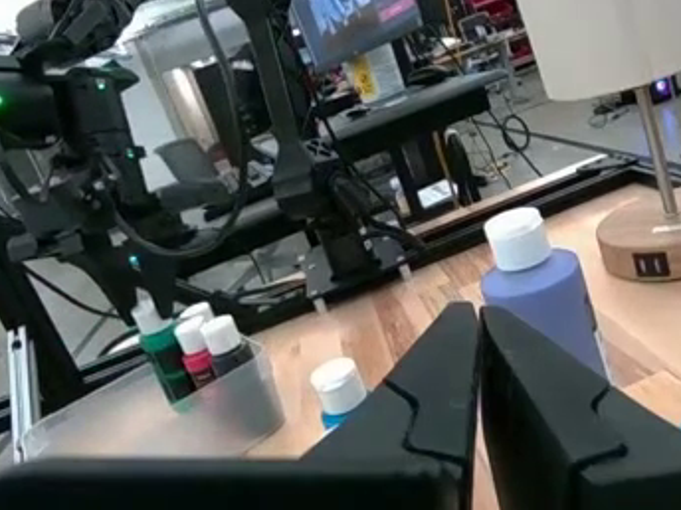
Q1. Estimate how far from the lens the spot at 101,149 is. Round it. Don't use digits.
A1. Fifty-four centimetres.

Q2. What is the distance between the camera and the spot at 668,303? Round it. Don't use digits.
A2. Forty-nine centimetres.

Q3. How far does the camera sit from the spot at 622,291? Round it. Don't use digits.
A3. Fifty-four centimetres.

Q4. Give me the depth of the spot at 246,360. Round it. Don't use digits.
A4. Fifty-four centimetres.

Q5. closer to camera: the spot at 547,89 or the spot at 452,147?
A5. The spot at 547,89.

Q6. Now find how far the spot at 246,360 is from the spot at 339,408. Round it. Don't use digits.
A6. Seventeen centimetres.

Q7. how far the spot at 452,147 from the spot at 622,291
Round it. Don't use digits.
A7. Ninety-one centimetres.

